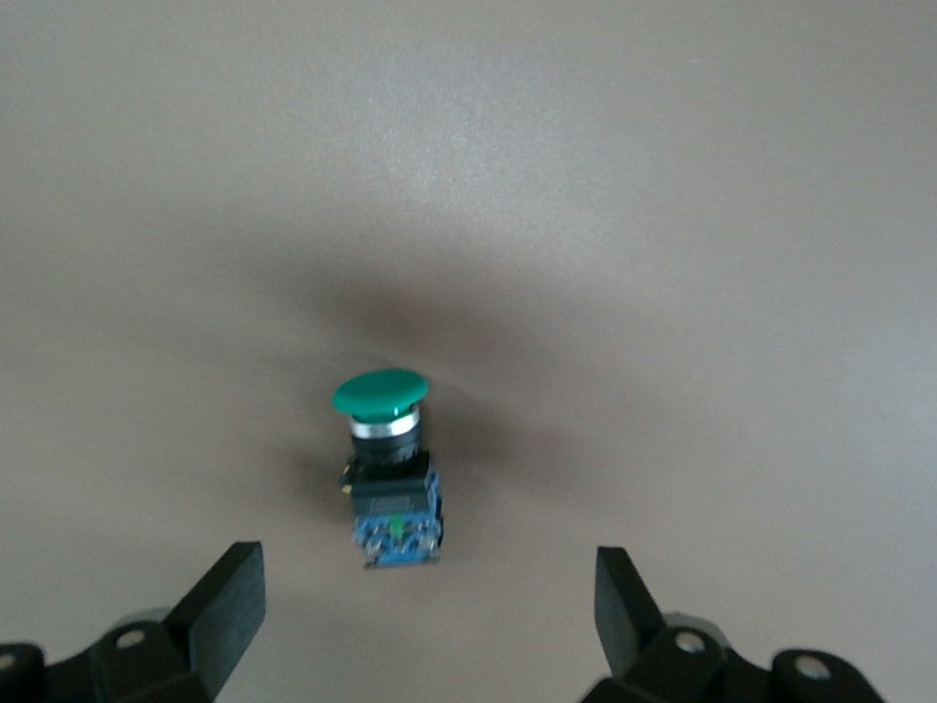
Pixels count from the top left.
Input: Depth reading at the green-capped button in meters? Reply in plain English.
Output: The camera is separated from the green-capped button by 0.223 m.
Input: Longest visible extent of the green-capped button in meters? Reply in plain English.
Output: Taking its longest dimension, the green-capped button measures about 0.038 m.
